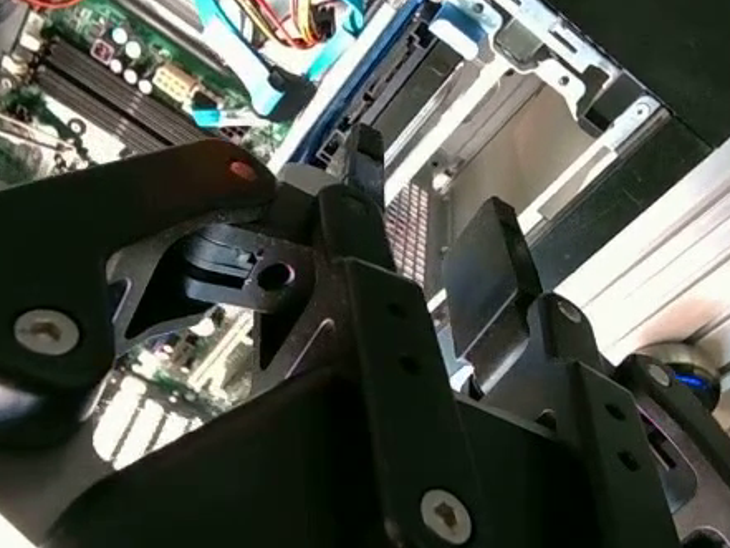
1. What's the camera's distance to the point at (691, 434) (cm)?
11 cm
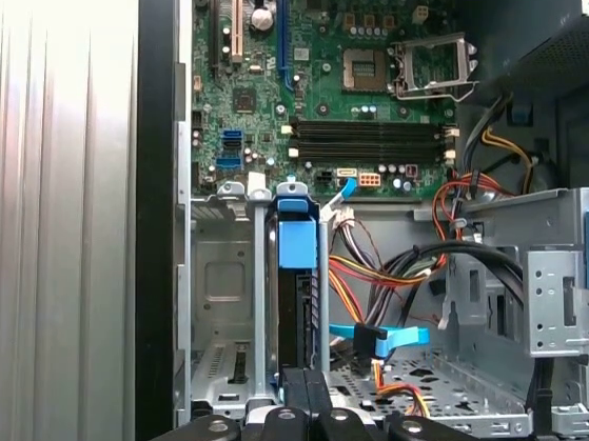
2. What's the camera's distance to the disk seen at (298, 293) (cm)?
24 cm
